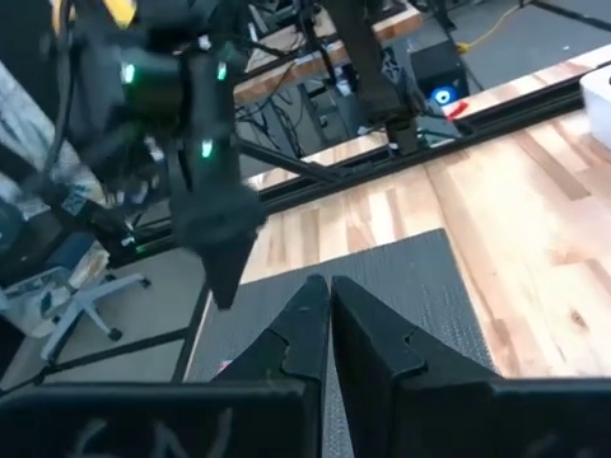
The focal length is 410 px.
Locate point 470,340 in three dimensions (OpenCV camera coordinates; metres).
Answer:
(0.163, 0.110, 0.413)

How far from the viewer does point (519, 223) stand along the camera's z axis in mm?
508

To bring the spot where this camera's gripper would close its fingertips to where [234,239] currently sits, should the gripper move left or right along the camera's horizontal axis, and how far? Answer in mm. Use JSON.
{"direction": "left", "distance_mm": 56}

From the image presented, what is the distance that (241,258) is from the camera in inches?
13.01

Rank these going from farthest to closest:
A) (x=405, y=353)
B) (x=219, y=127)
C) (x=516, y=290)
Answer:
(x=516, y=290) → (x=219, y=127) → (x=405, y=353)

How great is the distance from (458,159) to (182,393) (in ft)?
2.274

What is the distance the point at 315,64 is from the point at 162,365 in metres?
1.432

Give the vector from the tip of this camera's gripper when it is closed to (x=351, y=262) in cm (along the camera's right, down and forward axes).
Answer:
(5.6, 2.9, 46.6)

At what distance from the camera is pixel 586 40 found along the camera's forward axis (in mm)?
2648

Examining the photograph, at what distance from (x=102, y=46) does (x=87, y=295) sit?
2362 millimetres

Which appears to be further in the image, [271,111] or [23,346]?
[23,346]

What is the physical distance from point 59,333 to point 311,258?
7.234 feet

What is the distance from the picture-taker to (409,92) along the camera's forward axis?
2.157 feet

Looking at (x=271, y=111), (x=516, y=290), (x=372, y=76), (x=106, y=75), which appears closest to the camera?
(x=106, y=75)

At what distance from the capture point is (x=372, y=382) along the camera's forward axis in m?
0.072

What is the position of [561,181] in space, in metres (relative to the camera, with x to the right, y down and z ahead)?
(0.330, -0.062, 0.536)

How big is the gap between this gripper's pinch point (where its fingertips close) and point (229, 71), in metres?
0.262

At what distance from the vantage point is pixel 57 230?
1972mm

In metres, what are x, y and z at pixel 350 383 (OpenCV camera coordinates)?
(0.009, 0.031, 0.085)

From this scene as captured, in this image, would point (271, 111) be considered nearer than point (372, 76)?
No

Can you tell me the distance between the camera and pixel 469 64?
10.261 ft

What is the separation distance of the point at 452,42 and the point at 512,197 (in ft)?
6.262

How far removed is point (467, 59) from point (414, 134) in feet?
9.738

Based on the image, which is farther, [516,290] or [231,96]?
[516,290]

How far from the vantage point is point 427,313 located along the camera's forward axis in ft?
1.510

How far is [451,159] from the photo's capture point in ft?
2.214

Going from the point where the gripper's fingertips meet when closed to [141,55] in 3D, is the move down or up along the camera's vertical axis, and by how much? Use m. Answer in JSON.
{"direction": "up", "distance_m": 0.131}
